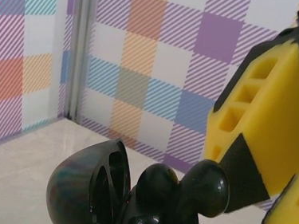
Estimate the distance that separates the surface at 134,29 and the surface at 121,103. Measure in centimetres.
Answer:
19.0 centimetres
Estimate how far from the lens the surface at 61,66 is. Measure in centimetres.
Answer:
81.4 centimetres
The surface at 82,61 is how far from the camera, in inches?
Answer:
32.7 inches
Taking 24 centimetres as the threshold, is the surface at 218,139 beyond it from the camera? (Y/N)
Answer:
N
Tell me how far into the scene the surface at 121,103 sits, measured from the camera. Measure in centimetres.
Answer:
83.0 centimetres
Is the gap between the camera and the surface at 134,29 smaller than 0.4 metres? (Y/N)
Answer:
N
